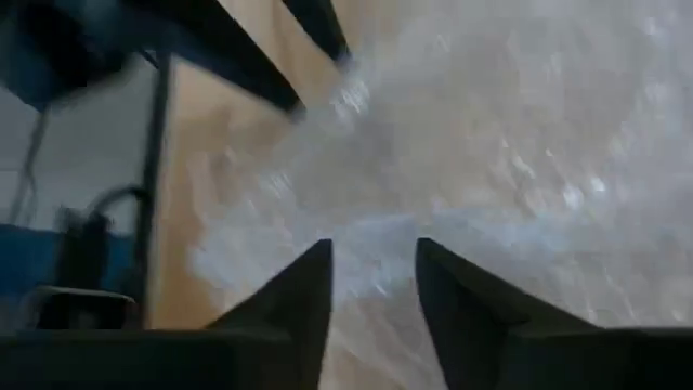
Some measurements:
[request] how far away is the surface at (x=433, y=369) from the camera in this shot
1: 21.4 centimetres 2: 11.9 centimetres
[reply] 2
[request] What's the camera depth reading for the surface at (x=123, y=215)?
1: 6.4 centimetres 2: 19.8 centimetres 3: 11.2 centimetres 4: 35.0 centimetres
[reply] 2
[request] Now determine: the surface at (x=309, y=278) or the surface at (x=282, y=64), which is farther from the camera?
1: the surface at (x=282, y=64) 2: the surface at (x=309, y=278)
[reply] 1
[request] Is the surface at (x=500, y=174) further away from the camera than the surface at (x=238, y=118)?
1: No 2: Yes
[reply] 1
